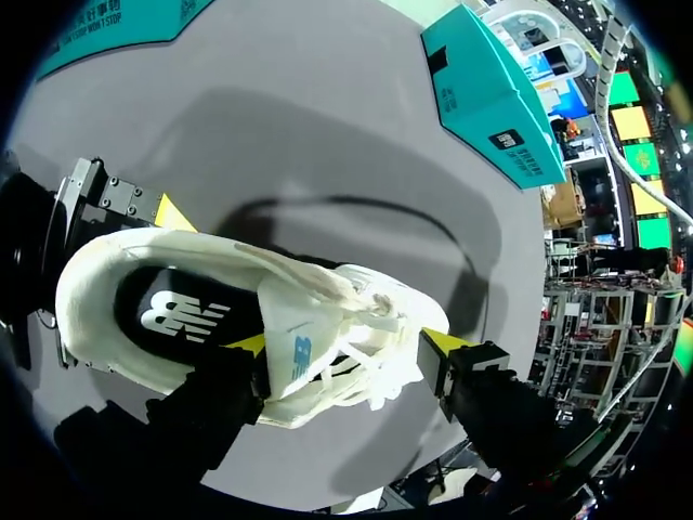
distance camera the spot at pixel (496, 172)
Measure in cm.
39 centimetres

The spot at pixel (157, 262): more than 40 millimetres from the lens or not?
yes

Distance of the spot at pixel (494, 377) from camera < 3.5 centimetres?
no

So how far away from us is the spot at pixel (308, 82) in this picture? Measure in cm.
20 centimetres

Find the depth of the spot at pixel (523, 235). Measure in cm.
45 centimetres

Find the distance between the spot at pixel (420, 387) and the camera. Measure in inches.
10 inches

